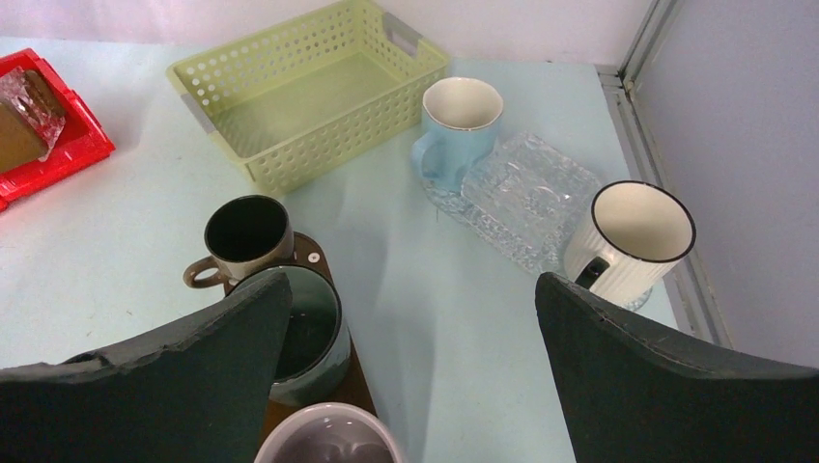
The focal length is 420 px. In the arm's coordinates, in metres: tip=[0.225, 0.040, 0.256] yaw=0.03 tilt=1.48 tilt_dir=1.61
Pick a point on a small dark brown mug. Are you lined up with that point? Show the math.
Small dark brown mug: at (248, 231)
Going straight down, the gripper lands at: (418, 417)
Gap right in the picture ≈ -0.148 m
Gap up in the picture ≈ 0.136 m
Picture right, in the arm's axes = (cos(yaw), sin(yaw)) = (cos(0.03), sin(0.03)) = (1.000, 0.030)
Picture up, in the arm's axes = (-sin(yaw), cos(yaw)) = (-0.030, 1.000)
Move = gap right × picture right + gap up × picture up = -0.148 × (1.000, 0.030) + 0.136 × (-0.030, 1.000) = (-0.152, 0.132) m
Target = tip + move = (0.225, 0.040) + (-0.152, 0.132) = (0.073, 0.172) m
Distance to move = √((-0.152)² + 0.132²) = 0.201 m
Lined up (within 0.02 m)? 0.201 ≥ 0.02, so no
